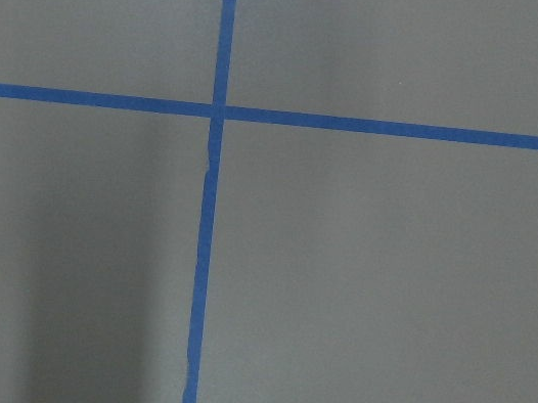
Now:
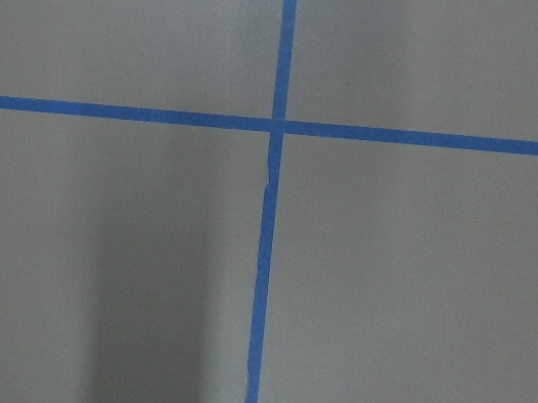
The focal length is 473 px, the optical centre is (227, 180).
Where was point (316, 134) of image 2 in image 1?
[257, 120]
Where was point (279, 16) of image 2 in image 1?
[220, 0]
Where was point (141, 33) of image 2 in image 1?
[77, 13]
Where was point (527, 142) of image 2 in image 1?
[460, 129]
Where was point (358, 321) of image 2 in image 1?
[298, 307]
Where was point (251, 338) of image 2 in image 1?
[191, 326]
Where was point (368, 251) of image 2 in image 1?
[308, 236]
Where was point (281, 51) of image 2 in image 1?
[222, 36]
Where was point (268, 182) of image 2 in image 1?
[208, 168]
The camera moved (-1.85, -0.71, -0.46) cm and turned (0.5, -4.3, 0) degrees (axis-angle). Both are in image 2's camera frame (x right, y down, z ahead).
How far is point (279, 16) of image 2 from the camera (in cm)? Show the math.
Match in image 1: (220, 0)
Lens distortion: small
With the camera's turn undone = (220, 0) rotated by (-0.5, 4.3, 0) degrees = (255, 4)
Parallax in x = 255 − 279 = -24 px
Pixels from centre = 255 − 227 = 28 px
Depth = (focal length × move right − pixels from centre × move ahead) / parallax = (473 × (-1.85) − 28 × (-0.46)) / (-24) = (-875.05 − (-12.88)) / (-24) = -862.17 / (-24) = 35.9 cm
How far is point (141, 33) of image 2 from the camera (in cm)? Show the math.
Match in image 1: (77, 13)
Lens distortion: small
With the camera's turn undone = (77, 13) rotated by (-0.5, 4.3, 0) degrees = (116, 21)
Parallax in x = 116 − 141 = -25 px
Pixels from centre = 116 − 227 = -111 px
Depth = (focal length × move right − pixels from centre × move ahead) / parallax = (473 × (-1.85) − (-111) × (-0.46)) / (-25) = (-875.05 − 51.06) / (-25) = -926.11 / (-25) = 37.0 cm
